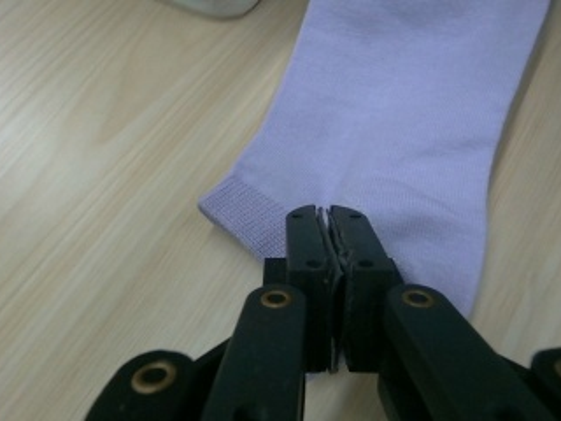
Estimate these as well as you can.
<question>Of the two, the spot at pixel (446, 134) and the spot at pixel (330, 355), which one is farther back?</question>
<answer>the spot at pixel (446, 134)</answer>
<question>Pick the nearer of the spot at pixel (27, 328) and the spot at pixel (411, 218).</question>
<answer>the spot at pixel (411, 218)</answer>
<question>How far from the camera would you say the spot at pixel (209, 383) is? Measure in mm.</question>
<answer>roughly 63 millimeters</answer>
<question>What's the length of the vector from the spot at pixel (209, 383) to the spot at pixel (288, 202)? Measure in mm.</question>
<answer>roughly 66 millimeters</answer>
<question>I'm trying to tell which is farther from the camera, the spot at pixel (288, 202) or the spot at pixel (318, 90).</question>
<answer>the spot at pixel (318, 90)</answer>
